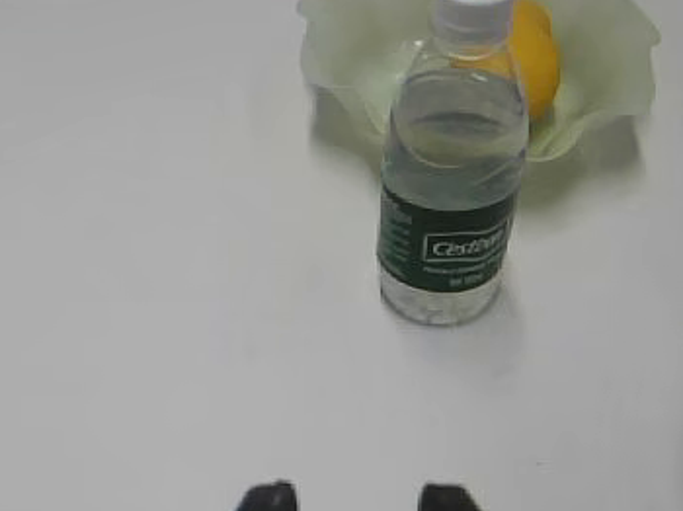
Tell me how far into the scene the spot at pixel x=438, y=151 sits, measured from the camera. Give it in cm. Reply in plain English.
The depth at the spot at pixel x=438, y=151 is 40.0 cm.
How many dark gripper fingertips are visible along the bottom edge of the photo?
There are two dark gripper fingertips visible.
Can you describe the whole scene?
A clear plastic bottle with a dark green label stands on a white surface. Behind it is a pale green bowl with a wavy rim, holding something yellow-orange that looks like fruit. Two dark gripper tips show at the bottom edge.
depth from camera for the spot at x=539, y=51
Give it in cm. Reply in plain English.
The distance between the lens and the spot at x=539, y=51 is 55.0 cm.
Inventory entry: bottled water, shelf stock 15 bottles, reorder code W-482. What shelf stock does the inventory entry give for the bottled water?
15 bottles
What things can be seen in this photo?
A clear bottle with a green label, a pale green wavy-rimmed bowl, a yellow-orange fruit-like object, a white surface and two dark gripper tips are in view.
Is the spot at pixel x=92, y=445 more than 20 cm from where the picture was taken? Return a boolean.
true
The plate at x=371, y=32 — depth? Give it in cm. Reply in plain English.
From where the picture was taken, the plate at x=371, y=32 is about 61.5 cm away.
